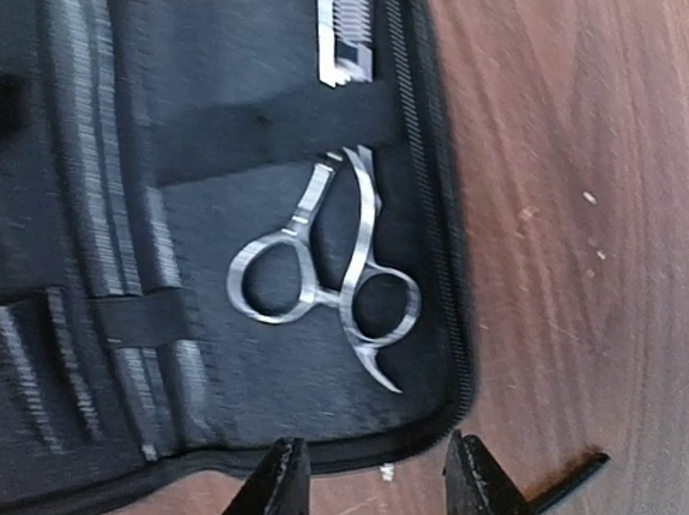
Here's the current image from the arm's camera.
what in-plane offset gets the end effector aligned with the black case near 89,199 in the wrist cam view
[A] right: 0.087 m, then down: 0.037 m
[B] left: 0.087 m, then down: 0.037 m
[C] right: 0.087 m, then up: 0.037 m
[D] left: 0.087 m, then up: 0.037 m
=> D
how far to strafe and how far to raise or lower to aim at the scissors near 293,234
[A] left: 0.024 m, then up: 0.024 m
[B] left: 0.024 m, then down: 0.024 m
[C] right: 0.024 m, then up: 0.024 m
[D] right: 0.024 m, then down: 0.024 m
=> A
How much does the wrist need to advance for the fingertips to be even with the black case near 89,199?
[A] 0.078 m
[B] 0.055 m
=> B
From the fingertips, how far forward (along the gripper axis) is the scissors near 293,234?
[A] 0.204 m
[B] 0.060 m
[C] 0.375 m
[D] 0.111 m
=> B
